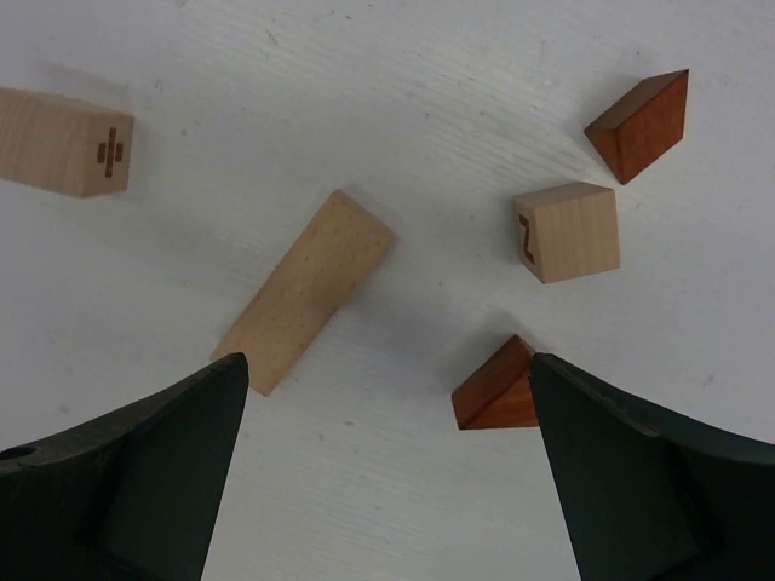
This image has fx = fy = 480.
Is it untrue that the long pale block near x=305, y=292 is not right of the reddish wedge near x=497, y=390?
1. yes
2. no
2
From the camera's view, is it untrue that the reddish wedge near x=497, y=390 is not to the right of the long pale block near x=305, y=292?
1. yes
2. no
1
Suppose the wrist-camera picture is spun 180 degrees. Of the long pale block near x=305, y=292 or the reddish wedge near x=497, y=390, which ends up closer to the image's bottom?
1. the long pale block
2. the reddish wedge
1
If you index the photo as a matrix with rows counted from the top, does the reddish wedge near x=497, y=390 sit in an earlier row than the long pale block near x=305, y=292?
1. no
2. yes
1
